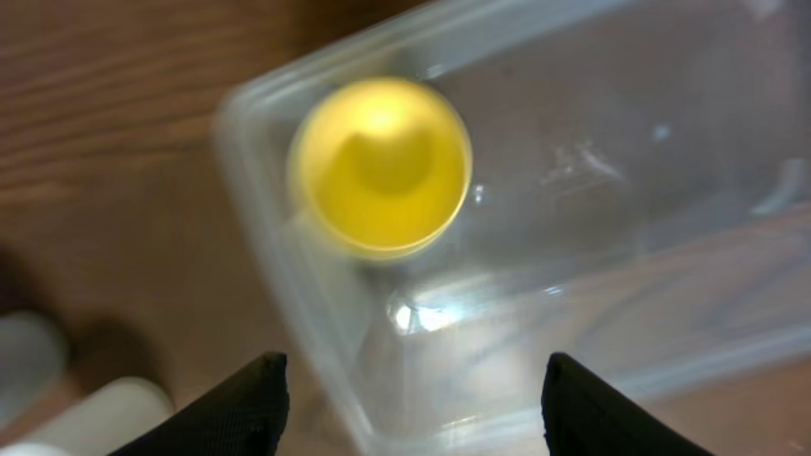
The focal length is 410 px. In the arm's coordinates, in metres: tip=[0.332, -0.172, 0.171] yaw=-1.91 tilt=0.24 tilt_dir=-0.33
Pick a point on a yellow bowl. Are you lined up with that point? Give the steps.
Yellow bowl: at (389, 210)
Spot straight below the gripper: (407, 225)
Error right in the image ≈ -0.007 m
Error up in the image ≈ 0.023 m
Image right, in the arm's axes = (cos(yaw), sin(yaw)) = (cos(-1.91), sin(-1.91)) = (-0.333, -0.943)
Image up, in the arm's axes = (-sin(yaw), cos(yaw)) = (0.943, -0.333)
Move = error right × image right + error up × image up = -0.007 × (-0.333, -0.943) + 0.023 × (0.943, -0.333) = (0.024, -0.001) m
Target = tip + move = (0.332, -0.172) + (0.024, -0.001) = (0.356, -0.173) m
Distance to move = √(0.024² + (-0.001)²) = 0.024 m
Lined up (within 0.02 m)? 0.024 ≥ 0.02, so no
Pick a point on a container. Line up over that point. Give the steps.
Container: at (621, 252)
Spot straight below the gripper: (407, 225)
Error right in the image ≈ 0.143 m
Error up in the image ≈ -0.017 m
Image right, in the arm's axes = (cos(yaw), sin(yaw)) = (cos(-1.91), sin(-1.91)) = (-0.333, -0.943)
Image up, in the arm's axes = (-sin(yaw), cos(yaw)) = (0.943, -0.333)
Move = error right × image right + error up × image up = 0.143 × (-0.333, -0.943) + (-0.017) × (0.943, -0.333) = (-0.064, -0.129) m
Target = tip + move = (0.332, -0.172) + (-0.064, -0.129) = (0.268, -0.301) m
Distance to move = √((-0.064)² + (-0.129)²) = 0.144 m
Lined up before the move (within 0.02 m)? 0.144 ≥ 0.02, so no
